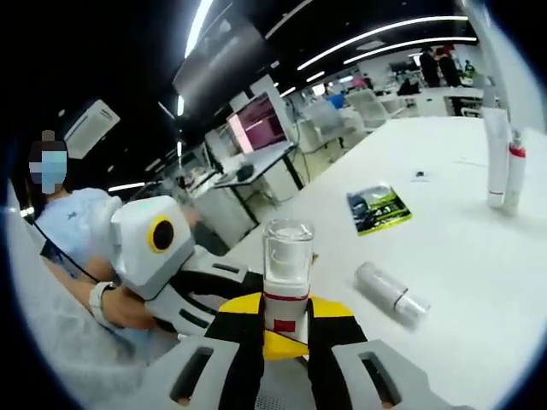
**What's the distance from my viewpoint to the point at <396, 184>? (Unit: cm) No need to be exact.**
38 cm

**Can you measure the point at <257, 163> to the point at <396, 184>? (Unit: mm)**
477 mm

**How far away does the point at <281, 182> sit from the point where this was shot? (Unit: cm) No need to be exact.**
210 cm

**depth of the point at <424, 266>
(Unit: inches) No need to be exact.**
8 in

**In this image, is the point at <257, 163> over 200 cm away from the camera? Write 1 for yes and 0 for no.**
0

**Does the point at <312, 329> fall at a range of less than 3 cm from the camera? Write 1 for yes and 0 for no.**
0

